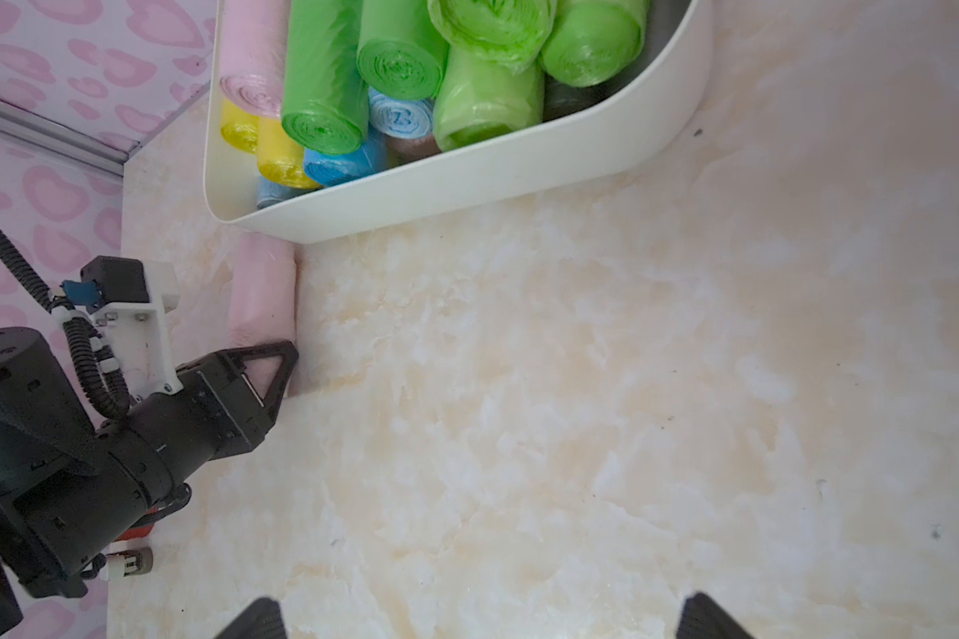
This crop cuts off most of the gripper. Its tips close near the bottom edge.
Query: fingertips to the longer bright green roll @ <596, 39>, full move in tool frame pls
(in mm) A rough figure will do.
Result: To get to the longer bright green roll @ <596, 39>: 51 millimetres right, 119 millimetres up and 169 millimetres forward.
